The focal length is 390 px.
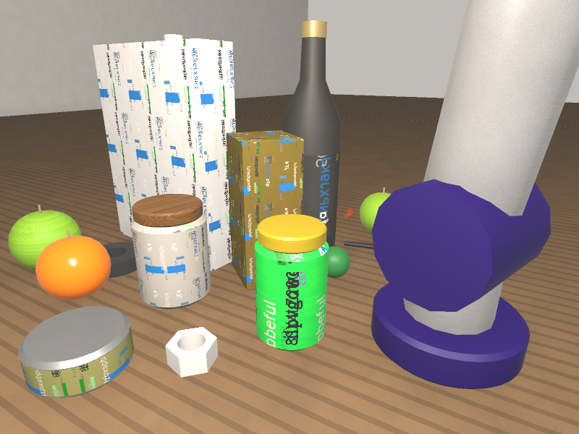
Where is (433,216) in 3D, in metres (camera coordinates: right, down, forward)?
(0.110, 0.000, 0.299)

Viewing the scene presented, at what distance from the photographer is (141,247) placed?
1.325 ft

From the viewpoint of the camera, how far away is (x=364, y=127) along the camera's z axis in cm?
191.4

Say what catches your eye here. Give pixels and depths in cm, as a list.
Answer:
- nut [193,358]: 33.0 cm
- box [170,126]: 48.2 cm
- can [76,351]: 31.1 cm
- jar [291,281]: 33.4 cm

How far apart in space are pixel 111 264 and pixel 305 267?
11.13 inches

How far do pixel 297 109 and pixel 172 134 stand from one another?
6.15 inches

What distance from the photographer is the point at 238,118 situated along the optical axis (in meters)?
2.23

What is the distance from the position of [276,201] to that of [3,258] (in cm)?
40.2

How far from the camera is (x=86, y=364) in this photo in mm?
305

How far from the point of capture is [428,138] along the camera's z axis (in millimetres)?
1604

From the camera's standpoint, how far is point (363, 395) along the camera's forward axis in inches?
12.47

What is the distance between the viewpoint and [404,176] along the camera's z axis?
1.00m

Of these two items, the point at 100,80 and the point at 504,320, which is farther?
the point at 100,80

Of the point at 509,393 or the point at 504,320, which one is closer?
the point at 509,393

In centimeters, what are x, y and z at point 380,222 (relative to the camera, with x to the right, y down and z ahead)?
(7.9, 0.5, 34.0)

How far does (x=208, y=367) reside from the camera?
34.0 cm

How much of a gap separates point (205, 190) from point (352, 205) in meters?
0.38
